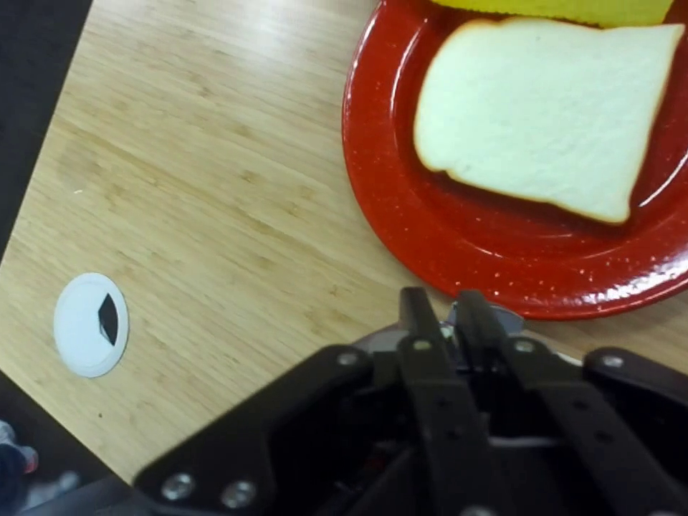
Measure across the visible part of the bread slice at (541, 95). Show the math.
Actual span ~ 13.3 cm
Edges: (430, 65), (651, 126)
Span in pixels = sqrt((651 - 430)**2 + (126 - 65)**2) = 229 px
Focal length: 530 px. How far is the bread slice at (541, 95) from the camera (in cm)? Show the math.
Distance from the camera = focal length * actual span / span in pixels = 530 * 13.3 / 229 = 30.8 cm
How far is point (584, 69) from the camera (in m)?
0.293
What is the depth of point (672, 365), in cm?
29.0
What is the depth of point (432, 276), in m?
0.326
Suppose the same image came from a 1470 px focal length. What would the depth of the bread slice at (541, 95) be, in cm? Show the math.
Distance from the camera = focal length * actual span / span in pixels = 1470 * 13.3 / 229 = 85.4 cm
